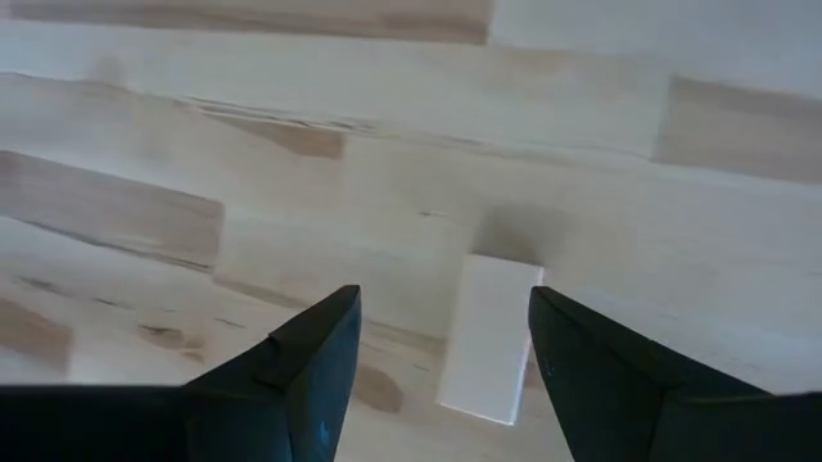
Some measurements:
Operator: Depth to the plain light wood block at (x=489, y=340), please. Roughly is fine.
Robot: about 0.16 m
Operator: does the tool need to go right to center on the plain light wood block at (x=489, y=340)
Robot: yes
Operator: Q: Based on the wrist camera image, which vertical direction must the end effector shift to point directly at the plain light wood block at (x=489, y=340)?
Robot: down
